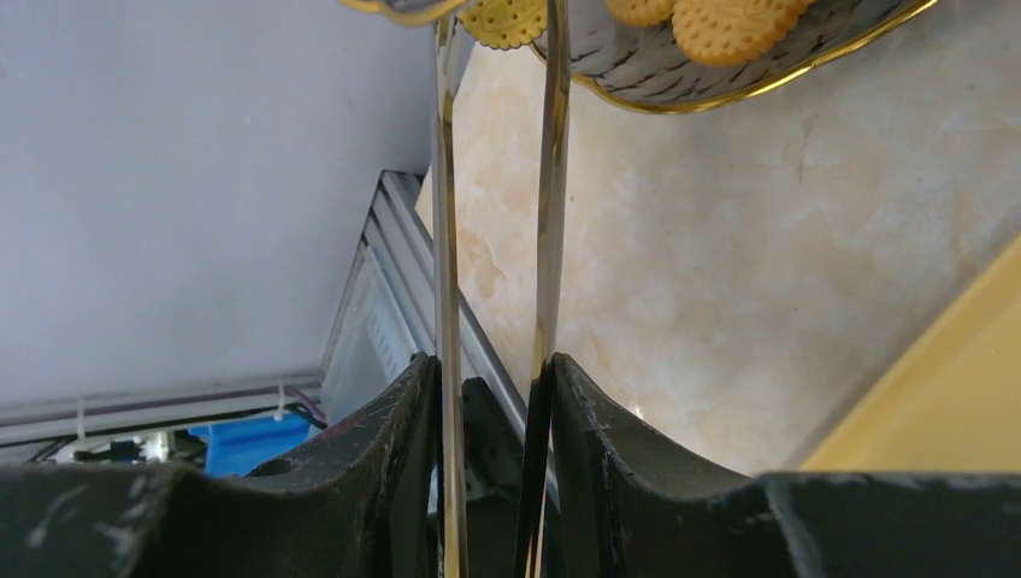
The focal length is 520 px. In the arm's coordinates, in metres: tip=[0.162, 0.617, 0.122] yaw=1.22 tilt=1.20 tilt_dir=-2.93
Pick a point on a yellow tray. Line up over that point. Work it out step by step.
Yellow tray: pixel (933, 420)
Going straight down, the gripper lands at: (702, 350)
Gap right in the picture: about 0.076 m
Gap up in the picture: about -0.016 m
Picture right, in the arm's axes = (cos(yaw), sin(yaw)) = (cos(1.22), sin(1.22)) = (0.344, 0.939)
Picture up, in the arm's axes = (-sin(yaw), cos(yaw)) = (-0.939, 0.344)
Move = gap right * picture right + gap up * picture up = 0.076 * (0.344, 0.939) + (-0.016) * (-0.939, 0.344) = (0.041, 0.066) m
New position = tip + move = (0.162, 0.617) + (0.041, 0.066) = (0.203, 0.683) m
Length of the move = sqrt(0.041^2 + 0.066^2) = 0.078 m
Lined up to begin with (within 0.02 m)? 0.078 >= 0.02, so no
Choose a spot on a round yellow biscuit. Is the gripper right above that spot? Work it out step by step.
Round yellow biscuit: pixel (729, 30)
Going straight down, the gripper lands at: (702, 350)
Gap right in the picture: about 0.029 m
Gap up in the picture: about 0.111 m
Picture right, in the arm's axes = (cos(yaw), sin(yaw)) = (cos(1.22), sin(1.22)) = (0.344, 0.939)
Picture up, in the arm's axes = (-sin(yaw), cos(yaw)) = (-0.939, 0.344)
Move = gap right * picture right + gap up * picture up = 0.029 * (0.344, 0.939) + 0.111 * (-0.939, 0.344) = (-0.094, 0.065) m
New position = tip + move = (0.162, 0.617) + (-0.094, 0.065) = (0.068, 0.682) m
Length of the move = sqrt((-0.094)^2 + 0.065^2) = 0.114 m
Lined up (within 0.02 m)? 0.114 >= 0.02, so no
